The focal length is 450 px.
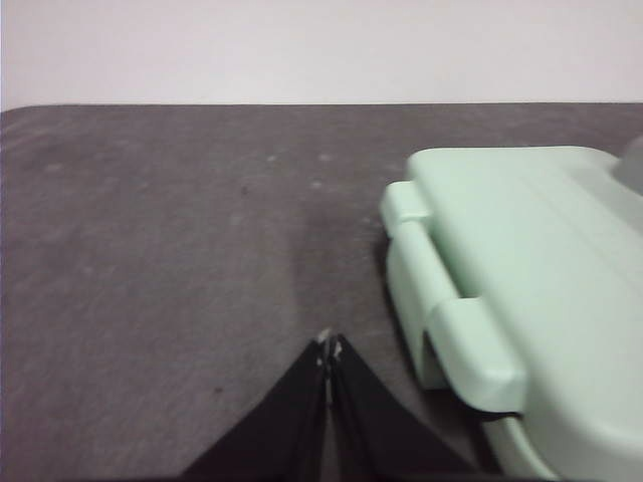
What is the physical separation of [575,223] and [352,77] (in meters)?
0.487

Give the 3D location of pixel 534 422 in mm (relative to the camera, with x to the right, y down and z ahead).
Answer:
(82, 72, 182)

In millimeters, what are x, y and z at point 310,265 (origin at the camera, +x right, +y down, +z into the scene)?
(-15, 19, 367)

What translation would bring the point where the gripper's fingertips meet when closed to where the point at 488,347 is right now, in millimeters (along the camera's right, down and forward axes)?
(68, 17, 75)

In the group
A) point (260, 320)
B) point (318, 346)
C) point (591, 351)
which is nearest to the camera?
point (318, 346)

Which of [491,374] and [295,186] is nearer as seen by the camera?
[491,374]

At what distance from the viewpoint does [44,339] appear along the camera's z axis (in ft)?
0.962

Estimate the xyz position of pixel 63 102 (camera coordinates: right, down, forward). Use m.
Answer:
(-0.375, -0.196, 0.649)

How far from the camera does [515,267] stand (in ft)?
0.761

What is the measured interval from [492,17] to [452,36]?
0.198 ft

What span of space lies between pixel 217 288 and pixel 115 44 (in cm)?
45.6

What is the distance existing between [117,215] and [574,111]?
0.668 meters

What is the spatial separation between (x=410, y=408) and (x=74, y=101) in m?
0.635

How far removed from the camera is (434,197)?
0.298m

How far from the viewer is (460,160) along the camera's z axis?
13.29 inches

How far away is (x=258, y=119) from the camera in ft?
2.080

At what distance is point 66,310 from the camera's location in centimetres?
31.4

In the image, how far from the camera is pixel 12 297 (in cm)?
32.3

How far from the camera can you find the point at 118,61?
0.628 m

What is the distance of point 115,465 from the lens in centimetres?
22.8

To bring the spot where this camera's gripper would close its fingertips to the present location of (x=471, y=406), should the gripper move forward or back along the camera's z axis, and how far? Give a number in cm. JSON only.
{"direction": "forward", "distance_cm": 7.4}

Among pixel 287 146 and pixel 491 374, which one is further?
pixel 287 146

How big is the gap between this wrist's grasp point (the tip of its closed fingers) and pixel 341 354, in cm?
1.7

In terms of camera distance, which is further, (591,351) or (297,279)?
(297,279)

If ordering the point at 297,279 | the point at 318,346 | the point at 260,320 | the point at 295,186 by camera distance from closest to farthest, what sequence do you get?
1. the point at 318,346
2. the point at 260,320
3. the point at 297,279
4. the point at 295,186

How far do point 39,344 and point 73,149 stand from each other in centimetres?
31.7

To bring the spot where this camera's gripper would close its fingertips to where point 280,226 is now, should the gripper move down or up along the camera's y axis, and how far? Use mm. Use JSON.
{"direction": "up", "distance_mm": 43}
